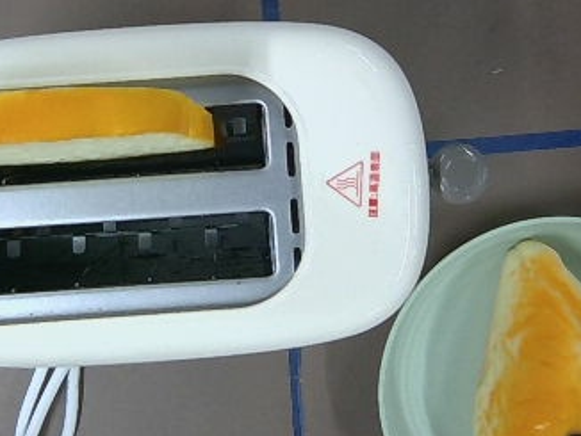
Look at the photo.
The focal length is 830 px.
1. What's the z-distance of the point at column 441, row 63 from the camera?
18.6 inches
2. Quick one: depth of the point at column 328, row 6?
18.3 inches
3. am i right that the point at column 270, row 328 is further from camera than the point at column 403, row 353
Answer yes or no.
No
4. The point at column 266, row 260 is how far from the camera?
12.8 inches
